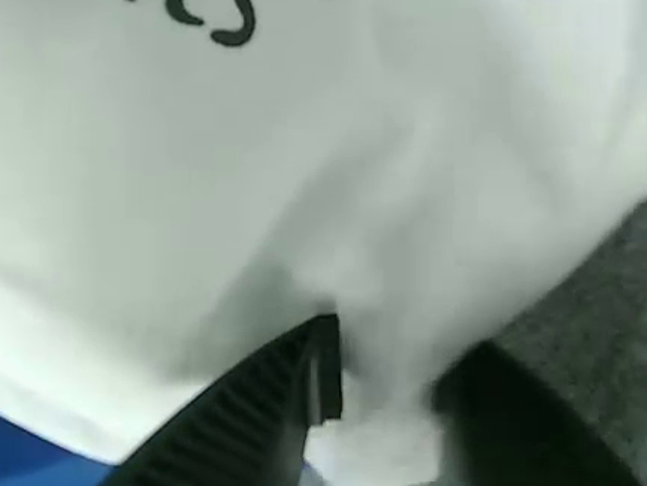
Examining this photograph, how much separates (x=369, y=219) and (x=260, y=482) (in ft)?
0.208

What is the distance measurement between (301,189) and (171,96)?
0.108 ft

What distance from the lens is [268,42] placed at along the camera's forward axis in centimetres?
13.7

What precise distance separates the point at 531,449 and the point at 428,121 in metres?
0.069

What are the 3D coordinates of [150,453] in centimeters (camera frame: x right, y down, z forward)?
(-2.7, 3.3, 10.9)

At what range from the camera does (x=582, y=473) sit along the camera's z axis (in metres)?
0.099

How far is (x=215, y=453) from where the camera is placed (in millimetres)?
111

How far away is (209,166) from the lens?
5.78 inches

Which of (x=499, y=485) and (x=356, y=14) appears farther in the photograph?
(x=356, y=14)

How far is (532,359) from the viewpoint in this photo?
0.525 feet

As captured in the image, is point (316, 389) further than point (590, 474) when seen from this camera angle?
Yes

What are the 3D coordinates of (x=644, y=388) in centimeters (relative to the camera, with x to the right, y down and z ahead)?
(7.9, 3.6, 16.2)

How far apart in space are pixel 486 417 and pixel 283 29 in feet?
0.276

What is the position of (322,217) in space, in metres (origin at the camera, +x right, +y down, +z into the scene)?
(0.000, -0.006, 0.151)

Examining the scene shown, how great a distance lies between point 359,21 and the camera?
0.445 ft

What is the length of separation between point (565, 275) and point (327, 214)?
5.6 cm

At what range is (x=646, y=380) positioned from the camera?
6.36 inches

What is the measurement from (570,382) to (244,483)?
0.092 m

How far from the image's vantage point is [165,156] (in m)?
0.146

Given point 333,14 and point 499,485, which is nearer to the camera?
point 499,485

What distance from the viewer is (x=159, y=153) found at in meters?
0.146
